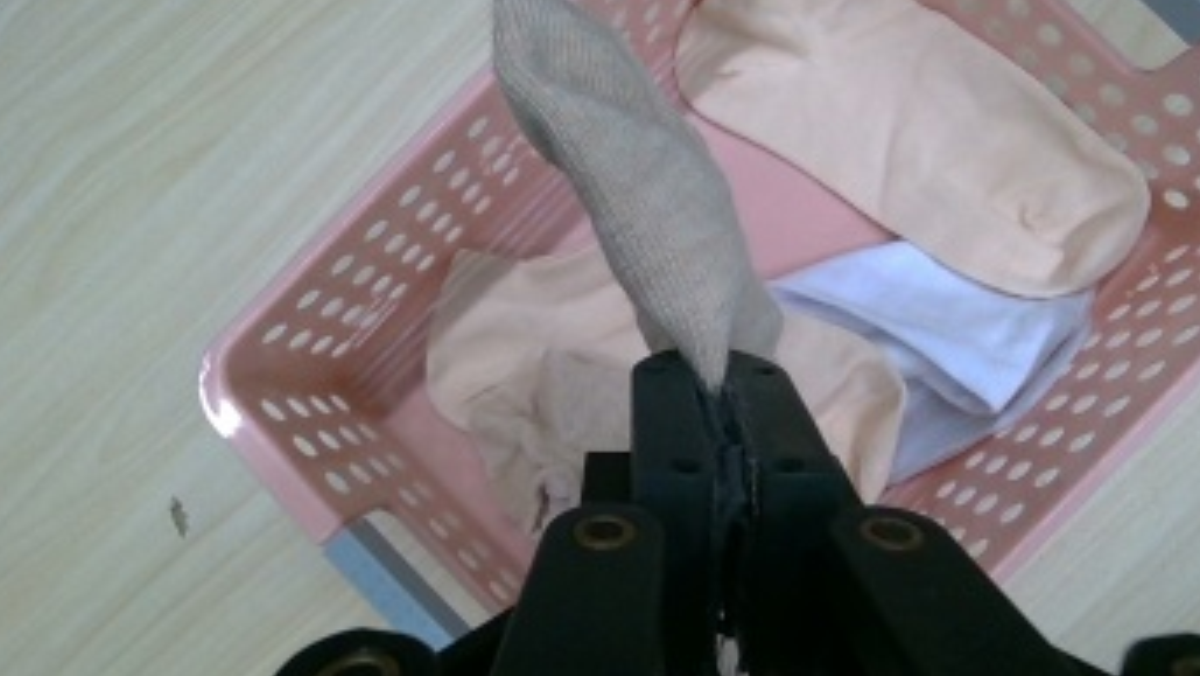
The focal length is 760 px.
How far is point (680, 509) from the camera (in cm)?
8.1
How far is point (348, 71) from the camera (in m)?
0.311
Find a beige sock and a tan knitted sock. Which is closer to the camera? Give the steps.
Beige sock: pixel (834, 71), depth ≈ 29.8 cm
Tan knitted sock: pixel (603, 124), depth ≈ 10.1 cm
Compare the depths: 10.1 < 29.8
Answer: tan knitted sock
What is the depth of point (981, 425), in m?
0.274
